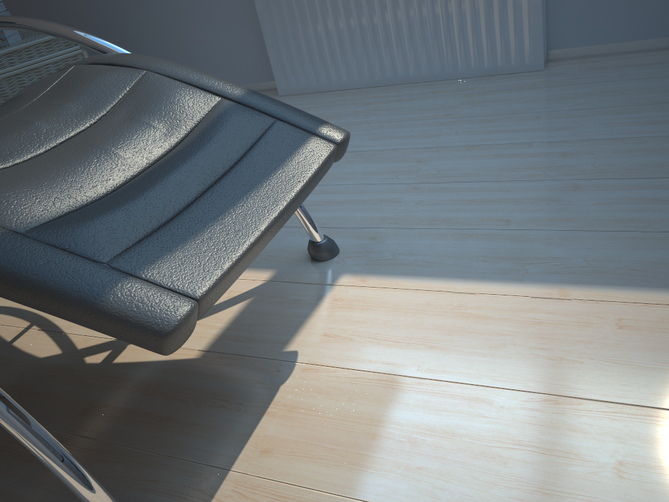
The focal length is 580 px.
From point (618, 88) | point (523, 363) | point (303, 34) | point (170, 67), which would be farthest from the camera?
point (303, 34)

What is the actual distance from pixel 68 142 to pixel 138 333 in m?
0.48

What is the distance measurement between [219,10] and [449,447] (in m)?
2.50

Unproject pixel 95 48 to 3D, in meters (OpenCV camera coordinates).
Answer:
(-0.55, -0.47, 1.33)

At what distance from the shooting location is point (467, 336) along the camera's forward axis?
107 cm

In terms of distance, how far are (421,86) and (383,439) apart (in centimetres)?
183

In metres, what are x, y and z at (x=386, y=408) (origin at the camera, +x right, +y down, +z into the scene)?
(0.09, 0.26, 0.97)

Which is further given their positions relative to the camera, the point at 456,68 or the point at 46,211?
the point at 456,68

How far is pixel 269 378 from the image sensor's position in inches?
42.9

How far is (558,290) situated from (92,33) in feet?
9.66

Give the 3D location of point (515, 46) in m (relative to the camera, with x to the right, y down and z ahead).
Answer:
(0.70, -0.80, 2.25)

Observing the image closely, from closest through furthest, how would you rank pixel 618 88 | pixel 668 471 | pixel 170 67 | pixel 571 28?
pixel 668 471 < pixel 170 67 < pixel 618 88 < pixel 571 28

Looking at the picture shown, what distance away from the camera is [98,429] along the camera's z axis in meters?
1.07

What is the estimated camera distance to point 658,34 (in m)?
2.16

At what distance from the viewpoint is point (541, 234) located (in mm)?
1304

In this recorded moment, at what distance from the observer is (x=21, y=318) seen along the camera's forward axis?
1.48m

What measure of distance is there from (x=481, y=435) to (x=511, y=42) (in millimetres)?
1812

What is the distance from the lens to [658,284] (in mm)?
1081

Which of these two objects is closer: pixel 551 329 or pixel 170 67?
pixel 551 329

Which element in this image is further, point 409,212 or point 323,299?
point 409,212

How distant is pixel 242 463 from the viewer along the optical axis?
0.93 meters

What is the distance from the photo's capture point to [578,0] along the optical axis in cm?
220

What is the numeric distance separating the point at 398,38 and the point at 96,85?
1569mm
